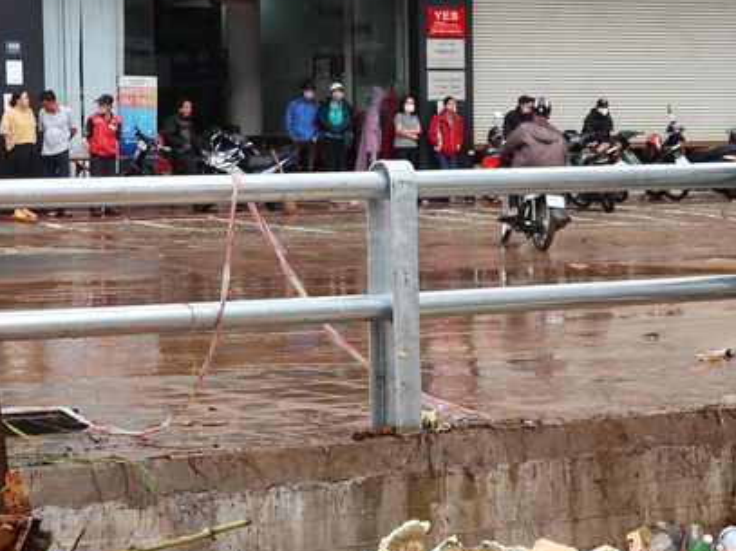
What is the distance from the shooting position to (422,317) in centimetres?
664

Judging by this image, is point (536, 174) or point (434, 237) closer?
point (536, 174)

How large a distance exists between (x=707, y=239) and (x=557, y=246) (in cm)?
179

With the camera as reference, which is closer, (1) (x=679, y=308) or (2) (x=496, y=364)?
(2) (x=496, y=364)

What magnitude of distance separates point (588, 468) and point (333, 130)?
2114 cm

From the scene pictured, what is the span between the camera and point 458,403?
25.0ft

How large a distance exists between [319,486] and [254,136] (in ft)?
75.0

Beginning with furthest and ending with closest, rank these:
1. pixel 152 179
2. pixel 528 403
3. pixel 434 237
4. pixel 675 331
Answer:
pixel 434 237 → pixel 675 331 → pixel 528 403 → pixel 152 179

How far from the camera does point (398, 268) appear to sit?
650 centimetres

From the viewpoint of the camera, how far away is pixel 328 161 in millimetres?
28697

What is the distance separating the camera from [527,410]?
736cm

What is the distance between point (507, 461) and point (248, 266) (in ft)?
33.1

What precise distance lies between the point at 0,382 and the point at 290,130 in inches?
754

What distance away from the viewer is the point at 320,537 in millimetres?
6452

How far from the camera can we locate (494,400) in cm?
774

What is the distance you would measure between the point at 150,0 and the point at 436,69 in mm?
4529

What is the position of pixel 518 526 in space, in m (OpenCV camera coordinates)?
(0.55, 0.92, 6.87)

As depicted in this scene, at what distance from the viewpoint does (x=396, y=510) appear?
21.6 ft

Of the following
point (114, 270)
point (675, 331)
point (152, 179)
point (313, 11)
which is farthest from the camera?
point (313, 11)

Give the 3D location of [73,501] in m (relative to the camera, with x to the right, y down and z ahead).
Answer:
(-0.93, 0.72, 5.97)

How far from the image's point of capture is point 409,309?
6518 mm

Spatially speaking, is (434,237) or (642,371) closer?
(642,371)

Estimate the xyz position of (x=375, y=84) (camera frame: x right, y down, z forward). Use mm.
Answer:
(119, -2979, 29623)
